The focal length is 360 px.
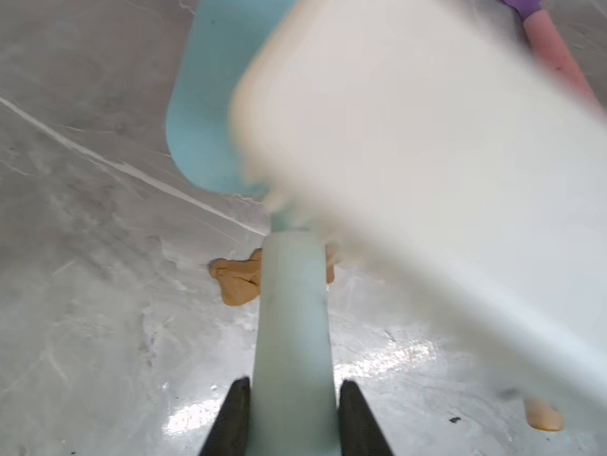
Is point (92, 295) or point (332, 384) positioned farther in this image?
point (92, 295)

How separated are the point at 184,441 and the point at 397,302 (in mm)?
164

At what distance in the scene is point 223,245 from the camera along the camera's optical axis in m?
0.24

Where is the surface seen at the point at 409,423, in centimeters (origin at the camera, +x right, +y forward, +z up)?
(7.4, 26.5, -12.8)

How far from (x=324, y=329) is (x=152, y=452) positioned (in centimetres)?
19.8

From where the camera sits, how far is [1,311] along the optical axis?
20.8 cm

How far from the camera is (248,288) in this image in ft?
0.78

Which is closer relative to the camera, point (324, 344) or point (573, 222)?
point (573, 222)

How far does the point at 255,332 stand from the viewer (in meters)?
0.24

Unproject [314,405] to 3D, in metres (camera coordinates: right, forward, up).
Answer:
(0.002, 0.082, -0.036)

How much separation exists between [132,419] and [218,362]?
0.194ft

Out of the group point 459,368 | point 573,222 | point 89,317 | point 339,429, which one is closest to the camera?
point 573,222

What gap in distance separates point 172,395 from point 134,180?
0.13m

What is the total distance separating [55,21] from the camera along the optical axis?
213mm

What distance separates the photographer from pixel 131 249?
0.734ft

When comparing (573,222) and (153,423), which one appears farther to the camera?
(153,423)

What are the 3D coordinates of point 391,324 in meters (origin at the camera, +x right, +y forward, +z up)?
(0.062, 0.262, -0.063)

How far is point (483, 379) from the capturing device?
0.913 feet

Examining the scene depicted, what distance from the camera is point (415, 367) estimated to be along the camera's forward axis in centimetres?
26.6

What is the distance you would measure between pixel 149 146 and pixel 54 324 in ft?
0.38

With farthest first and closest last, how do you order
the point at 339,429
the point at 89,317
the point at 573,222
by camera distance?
1. the point at 89,317
2. the point at 339,429
3. the point at 573,222

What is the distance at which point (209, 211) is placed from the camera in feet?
0.77

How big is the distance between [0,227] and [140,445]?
14.9 centimetres
